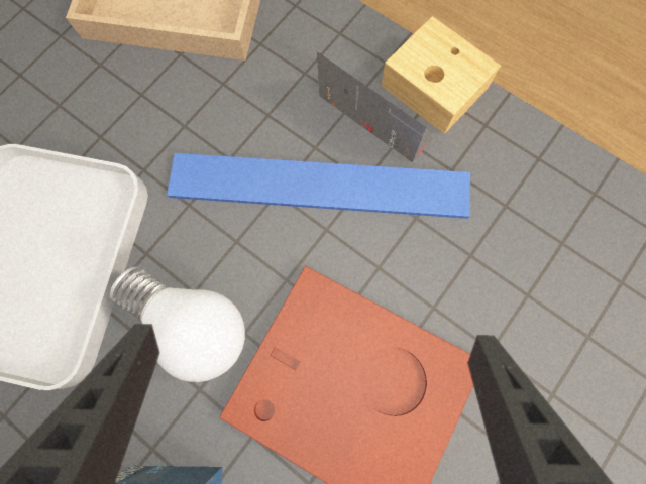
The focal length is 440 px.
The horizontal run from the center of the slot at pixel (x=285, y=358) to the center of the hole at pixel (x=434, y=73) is 21.6cm.
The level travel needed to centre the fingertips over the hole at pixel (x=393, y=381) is 4.5cm.
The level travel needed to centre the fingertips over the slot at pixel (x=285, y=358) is 2.6cm.
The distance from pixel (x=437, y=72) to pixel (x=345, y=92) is 6.9cm.
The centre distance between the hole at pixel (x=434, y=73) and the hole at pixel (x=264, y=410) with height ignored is 24.9cm.
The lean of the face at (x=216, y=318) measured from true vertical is 49 deg.
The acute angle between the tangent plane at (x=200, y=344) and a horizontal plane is 23 deg.
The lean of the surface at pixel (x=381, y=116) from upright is 0 deg.
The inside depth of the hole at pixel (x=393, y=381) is 0.4cm.
